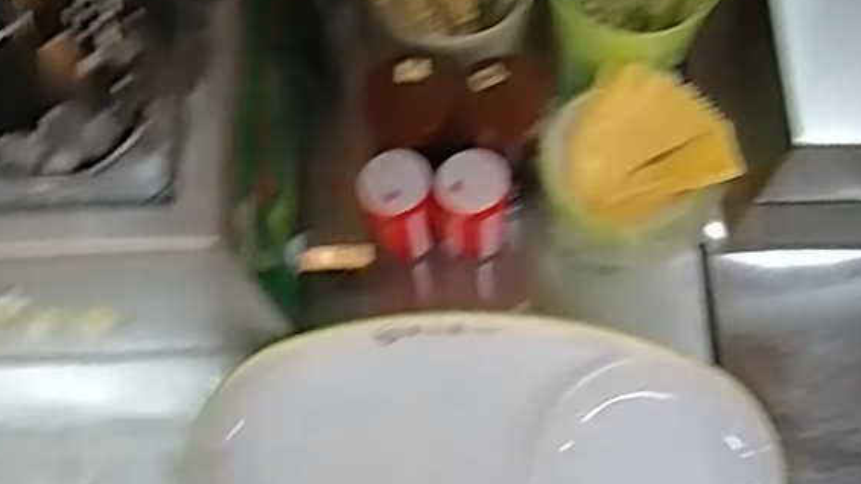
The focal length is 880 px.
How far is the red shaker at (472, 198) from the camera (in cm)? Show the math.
Endpoints: (474, 147), (474, 262)
Physical size ≈ 8.1 cm
Apparent size = 262 - 147 = 115 px
Depth = focal length × physical size / apparent size = 880 × 8.1 / 115 = 62.0 cm
